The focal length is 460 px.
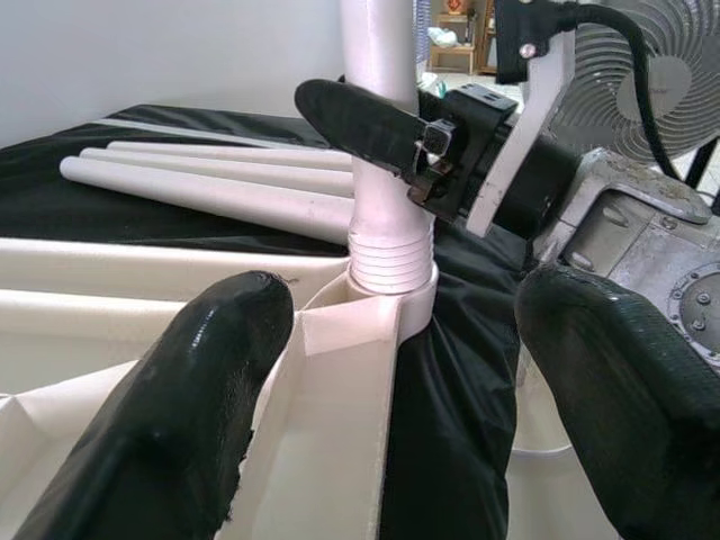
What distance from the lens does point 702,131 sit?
51.9 centimetres

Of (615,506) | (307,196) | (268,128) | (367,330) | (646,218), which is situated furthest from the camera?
(268,128)

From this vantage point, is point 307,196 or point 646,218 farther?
point 307,196

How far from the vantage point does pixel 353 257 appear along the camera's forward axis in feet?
0.83

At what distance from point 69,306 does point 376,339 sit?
15.8 centimetres

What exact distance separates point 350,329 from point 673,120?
50.6 cm

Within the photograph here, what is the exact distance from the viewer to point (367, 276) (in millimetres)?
249

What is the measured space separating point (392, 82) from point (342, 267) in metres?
0.12

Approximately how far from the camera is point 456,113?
191mm

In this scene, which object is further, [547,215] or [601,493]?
[547,215]

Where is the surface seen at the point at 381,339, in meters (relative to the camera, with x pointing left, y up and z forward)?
(-0.008, -0.035, 0.228)

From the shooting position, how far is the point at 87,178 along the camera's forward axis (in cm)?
41.9

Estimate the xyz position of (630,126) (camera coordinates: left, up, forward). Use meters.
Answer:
(-0.321, 0.172, 0.549)

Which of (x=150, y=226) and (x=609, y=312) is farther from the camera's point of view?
(x=150, y=226)

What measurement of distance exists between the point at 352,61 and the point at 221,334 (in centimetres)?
16.0

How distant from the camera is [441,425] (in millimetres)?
216

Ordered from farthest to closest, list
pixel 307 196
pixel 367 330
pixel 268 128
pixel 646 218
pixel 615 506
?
pixel 268 128, pixel 307 196, pixel 367 330, pixel 646 218, pixel 615 506

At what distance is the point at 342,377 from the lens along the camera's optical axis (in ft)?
0.68

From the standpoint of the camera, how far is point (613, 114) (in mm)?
549

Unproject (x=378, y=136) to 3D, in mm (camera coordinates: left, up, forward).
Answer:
(-6, 55, 191)

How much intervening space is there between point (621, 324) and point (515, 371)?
0.20 meters

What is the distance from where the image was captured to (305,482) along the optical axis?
16.7 cm

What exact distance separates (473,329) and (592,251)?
0.11m
